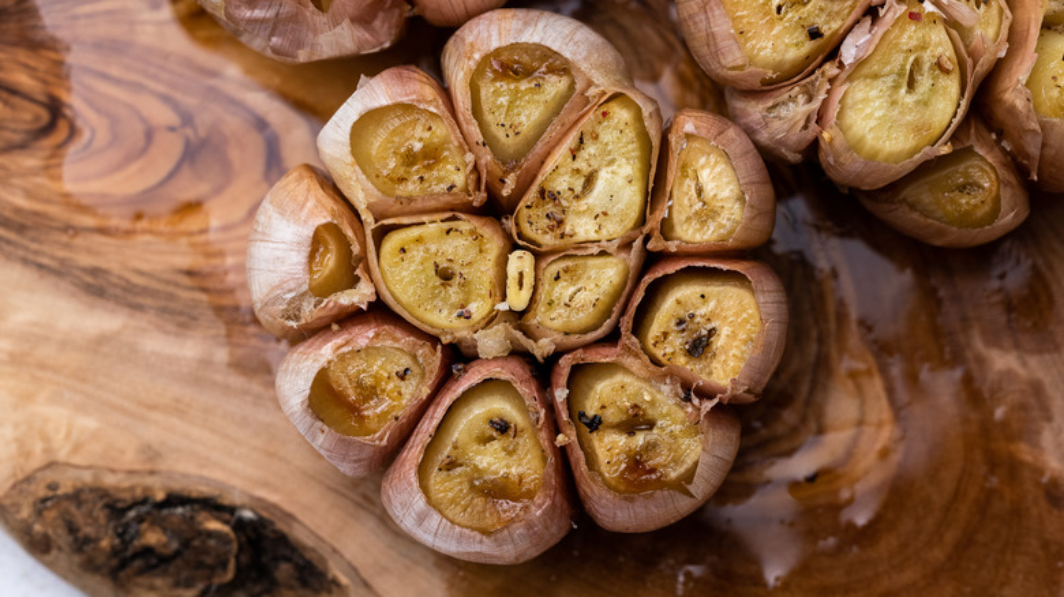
Compared to 5 centimeters, is the garlic clove located at 482,469 wider? Answer: No.
